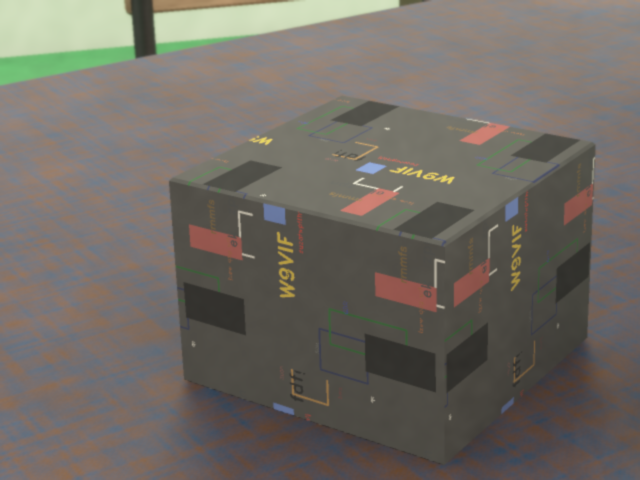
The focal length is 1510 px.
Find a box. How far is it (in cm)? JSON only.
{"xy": [385, 269], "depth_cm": 36.9}
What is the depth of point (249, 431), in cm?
40.0
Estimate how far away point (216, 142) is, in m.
0.609
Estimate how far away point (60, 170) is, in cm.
58.5
